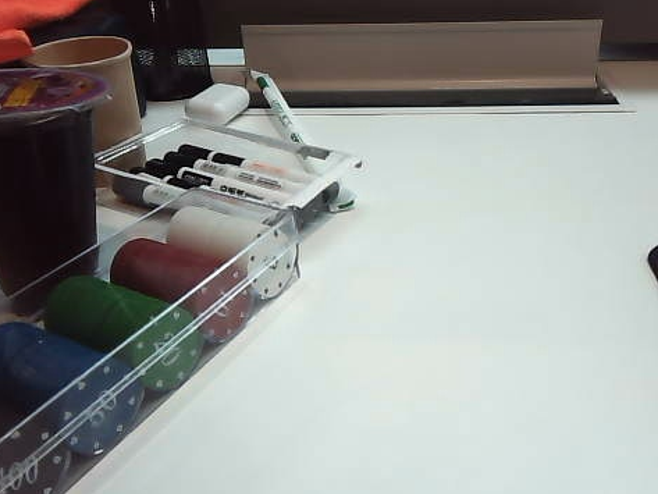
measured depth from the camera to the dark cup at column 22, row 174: 31.0 centimeters.
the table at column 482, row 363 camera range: 30.0 centimeters.
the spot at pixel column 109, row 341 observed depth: 28.6 centimeters.
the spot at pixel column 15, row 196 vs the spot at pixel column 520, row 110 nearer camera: The spot at pixel column 15, row 196.
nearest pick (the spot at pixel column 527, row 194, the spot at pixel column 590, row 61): The spot at pixel column 527, row 194.
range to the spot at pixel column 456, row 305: 34.0 centimeters.
